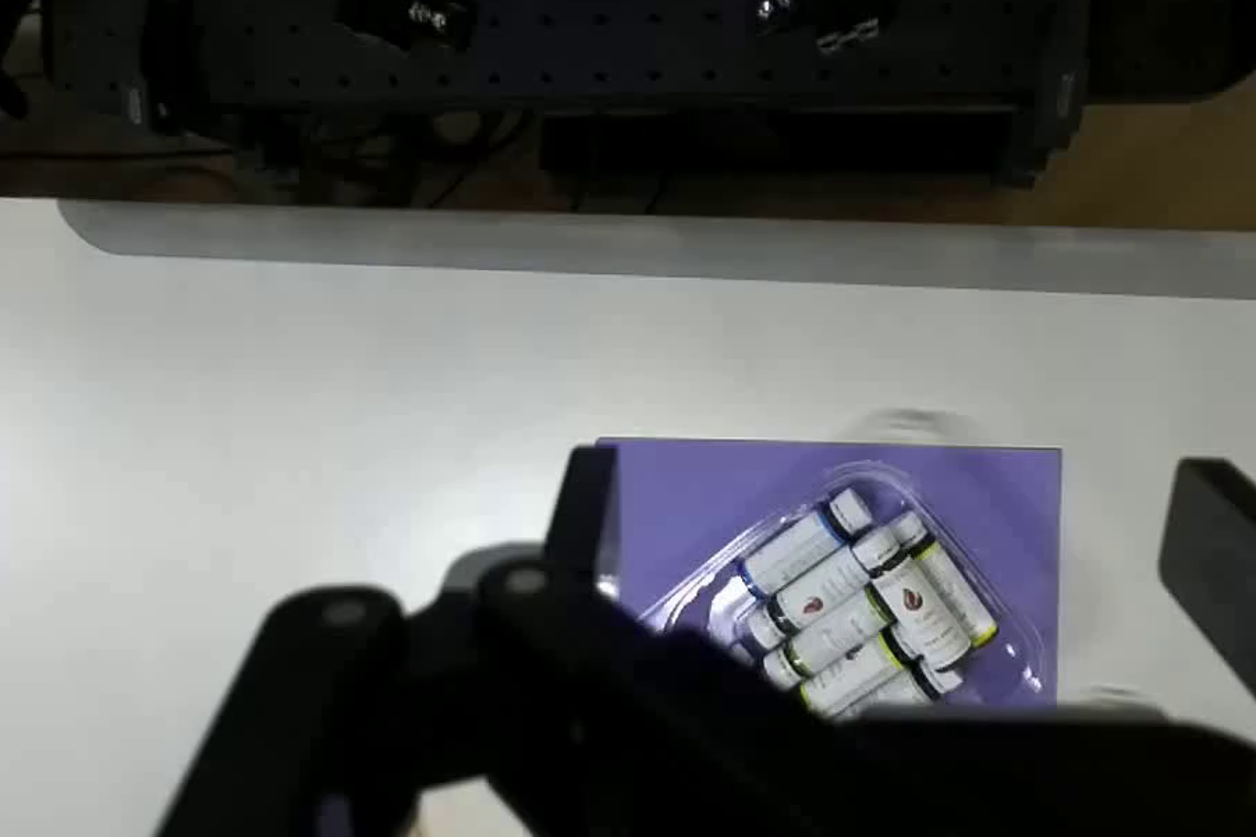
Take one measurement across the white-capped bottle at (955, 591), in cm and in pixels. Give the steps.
Real span ≈ 8.1 cm
Endpoints: (901, 515), (989, 639)
Span in pixels = √((989 − 901)² + (639 − 515)²) = 152 px
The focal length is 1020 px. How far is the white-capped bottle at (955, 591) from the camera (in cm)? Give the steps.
Distance from the camera = focal length × real span / span in pixels = 1020 × 8.1 / 152 = 54.4 cm
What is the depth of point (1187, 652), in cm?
54.6
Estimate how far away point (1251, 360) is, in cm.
52.9
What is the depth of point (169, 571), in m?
0.662
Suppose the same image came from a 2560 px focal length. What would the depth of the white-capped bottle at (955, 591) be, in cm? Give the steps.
Distance from the camera = focal length × real span / span in pixels = 2560 × 8.1 / 152 = 136.4 cm
